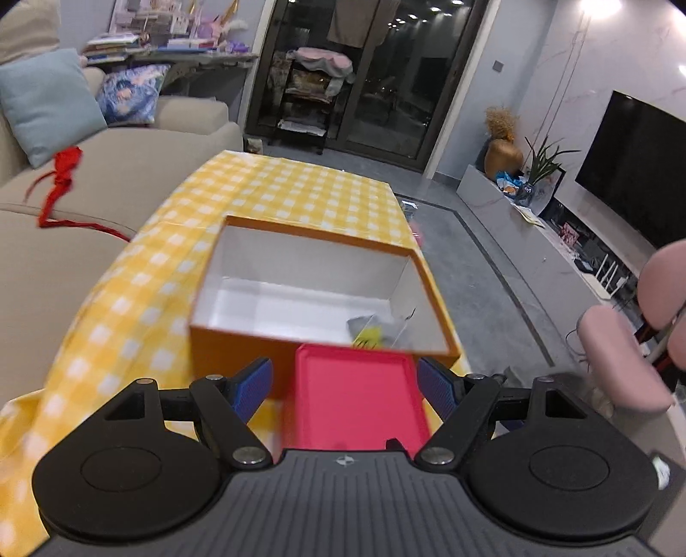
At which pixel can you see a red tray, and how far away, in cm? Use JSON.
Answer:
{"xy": [356, 399], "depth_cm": 26.3}

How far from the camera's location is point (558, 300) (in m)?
1.43

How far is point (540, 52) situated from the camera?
5.982 feet

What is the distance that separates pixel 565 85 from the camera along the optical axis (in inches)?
61.72

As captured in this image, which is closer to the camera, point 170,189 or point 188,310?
point 188,310

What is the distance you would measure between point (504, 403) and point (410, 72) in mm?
2920

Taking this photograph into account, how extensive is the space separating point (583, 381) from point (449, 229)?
4.055ft

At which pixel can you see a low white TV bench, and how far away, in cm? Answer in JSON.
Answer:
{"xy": [516, 235], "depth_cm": 183.4}

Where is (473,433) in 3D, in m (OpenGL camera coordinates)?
(0.031, -0.035, -0.067)

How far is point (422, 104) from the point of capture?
2.46m

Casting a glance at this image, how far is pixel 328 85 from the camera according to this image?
203.9cm

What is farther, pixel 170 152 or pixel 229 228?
pixel 170 152

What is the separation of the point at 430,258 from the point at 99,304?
145.3 cm

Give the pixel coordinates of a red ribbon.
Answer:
(64, 180)

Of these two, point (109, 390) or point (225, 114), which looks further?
point (225, 114)

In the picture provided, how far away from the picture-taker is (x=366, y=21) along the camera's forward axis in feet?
6.26

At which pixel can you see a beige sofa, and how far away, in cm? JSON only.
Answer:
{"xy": [86, 180], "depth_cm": 57.5}

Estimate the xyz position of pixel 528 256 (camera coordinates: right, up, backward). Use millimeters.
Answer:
(1117, 184, -1705)

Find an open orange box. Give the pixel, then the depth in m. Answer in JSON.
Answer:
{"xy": [240, 343], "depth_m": 0.281}

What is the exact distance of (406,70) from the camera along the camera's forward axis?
2254mm

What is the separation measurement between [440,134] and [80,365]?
2.91 meters

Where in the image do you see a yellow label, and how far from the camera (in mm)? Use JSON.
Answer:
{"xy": [373, 334], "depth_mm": 416}

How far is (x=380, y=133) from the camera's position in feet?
8.66
